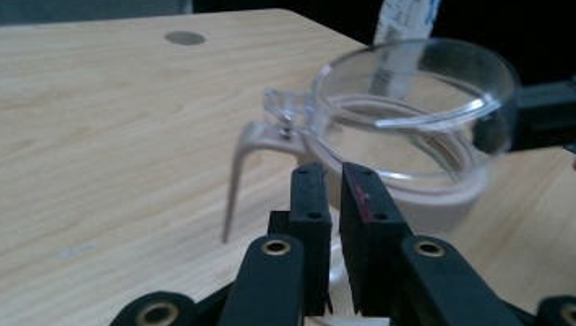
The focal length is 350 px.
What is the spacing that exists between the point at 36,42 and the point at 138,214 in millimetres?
289

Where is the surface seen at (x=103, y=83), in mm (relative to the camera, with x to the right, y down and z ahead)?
(-173, -74, 336)

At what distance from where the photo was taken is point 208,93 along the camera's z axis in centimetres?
35.2

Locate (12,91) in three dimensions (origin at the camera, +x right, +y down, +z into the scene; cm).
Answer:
(-23.2, -6.0, 30.2)

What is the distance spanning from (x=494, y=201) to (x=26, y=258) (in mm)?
320

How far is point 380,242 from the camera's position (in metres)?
0.071

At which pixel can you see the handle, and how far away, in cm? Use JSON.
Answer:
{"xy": [237, 174], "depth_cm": 15.9}

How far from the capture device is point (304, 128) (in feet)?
0.460

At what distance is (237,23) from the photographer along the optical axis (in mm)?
539

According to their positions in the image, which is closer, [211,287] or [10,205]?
[211,287]

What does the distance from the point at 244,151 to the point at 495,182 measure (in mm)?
257

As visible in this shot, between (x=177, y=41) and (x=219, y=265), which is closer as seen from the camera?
(x=219, y=265)

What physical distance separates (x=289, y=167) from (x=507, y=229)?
0.558 ft

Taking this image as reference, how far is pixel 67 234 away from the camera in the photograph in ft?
0.649

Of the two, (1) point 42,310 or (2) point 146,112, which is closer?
(1) point 42,310

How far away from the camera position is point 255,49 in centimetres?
46.7

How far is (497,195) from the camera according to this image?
0.289m

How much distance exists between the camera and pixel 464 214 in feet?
0.424
